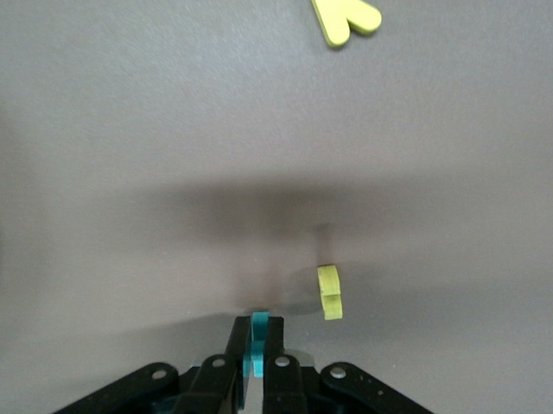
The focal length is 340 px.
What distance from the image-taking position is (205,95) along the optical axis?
14.2cm

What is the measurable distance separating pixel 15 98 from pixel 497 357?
26.3 cm

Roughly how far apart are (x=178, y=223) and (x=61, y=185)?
0.054 meters

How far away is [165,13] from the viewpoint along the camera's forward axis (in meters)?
0.134

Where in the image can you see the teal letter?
[257,342]

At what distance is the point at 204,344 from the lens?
0.171 meters

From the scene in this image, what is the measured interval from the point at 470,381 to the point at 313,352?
89 millimetres

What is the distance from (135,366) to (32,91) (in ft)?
0.455

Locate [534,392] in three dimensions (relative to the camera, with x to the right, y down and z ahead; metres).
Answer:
(0.141, 0.101, 0.184)

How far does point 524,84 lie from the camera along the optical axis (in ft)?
0.473

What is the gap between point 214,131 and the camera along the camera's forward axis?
14.6 centimetres

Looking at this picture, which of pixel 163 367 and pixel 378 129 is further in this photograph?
pixel 378 129

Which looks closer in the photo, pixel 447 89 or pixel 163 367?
pixel 163 367

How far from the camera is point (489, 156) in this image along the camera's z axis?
151 millimetres

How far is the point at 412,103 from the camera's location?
14.5cm

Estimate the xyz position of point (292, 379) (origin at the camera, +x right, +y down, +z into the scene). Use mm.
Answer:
(4, 54, 107)

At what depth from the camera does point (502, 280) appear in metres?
0.167

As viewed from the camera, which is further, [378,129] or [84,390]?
[84,390]
